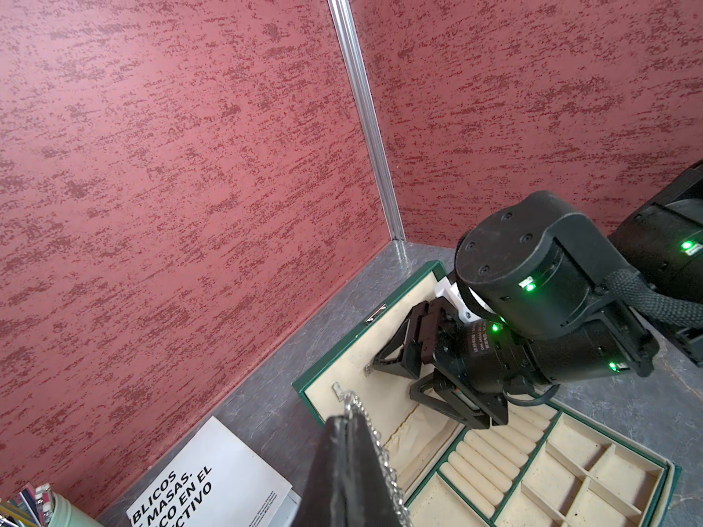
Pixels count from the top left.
Could you estimate how far pixel (665, 45) is from the camera?
Answer: 43.5 cm
If I'm looking through this camera, how far away is pixel (440, 419)?
Answer: 37.8 cm
I'd like the distance from the camera to pixel (542, 252).
Answer: 15.0 cm
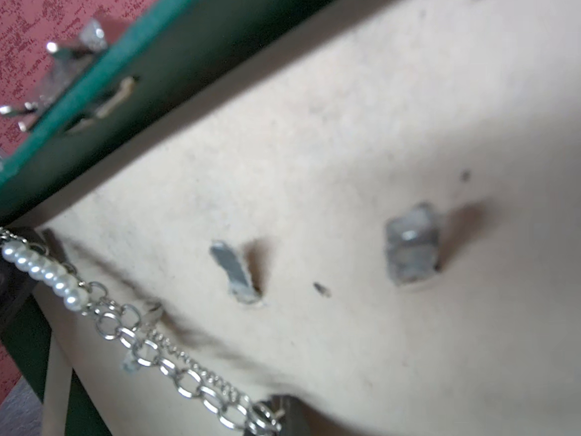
Could you estimate how far pixel (258, 287) is from the camera?
Answer: 8.4 cm
If I'm looking through this camera, how far away is pixel (479, 367)?
Answer: 6.6 cm
I'd like the distance from the camera to pixel (129, 261).
Answer: 9.8 cm
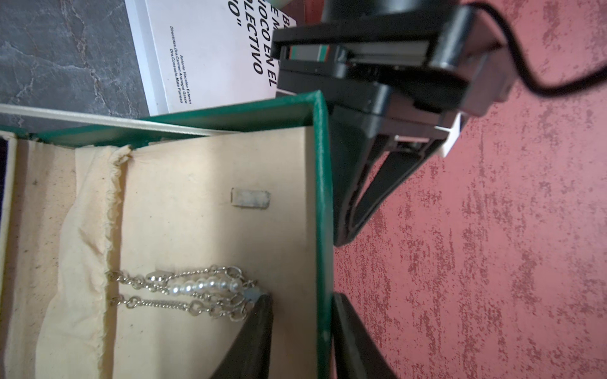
Could you estimate how far pixel (141, 269) is from the camera?
Answer: 11.9 cm
If I'm looking through this camera, how far away is pixel (215, 259)?
Answer: 10.6 cm
I'd like the distance from the camera to pixel (537, 153).
Answer: 27.1 cm
